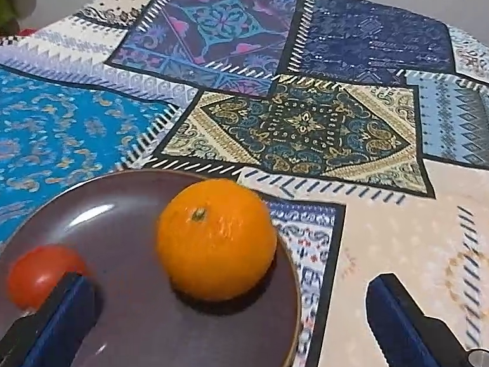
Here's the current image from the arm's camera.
Operator: Going by the picture, should the tomato near (43, 266) be shifted left or right to make it less off-centre? Return JSON.
Robot: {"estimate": "right"}
Operator: Which half of the frame is the worse place to drop a tool that must not touch the tomato near (43, 266), left or right? Return JSON.
Robot: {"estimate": "left"}
